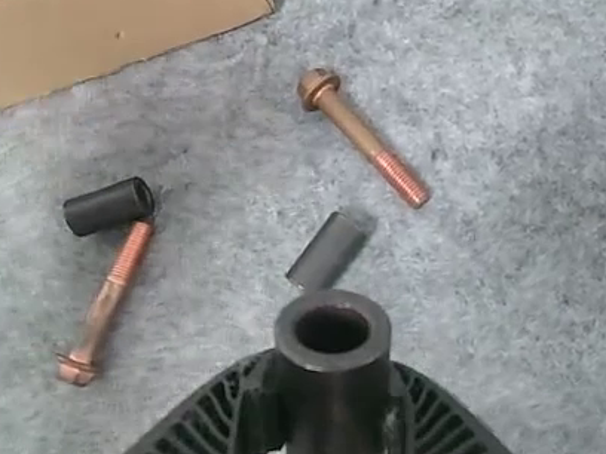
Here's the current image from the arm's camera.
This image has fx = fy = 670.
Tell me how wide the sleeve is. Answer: 1.8 cm.
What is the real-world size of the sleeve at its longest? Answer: 3.7 cm.
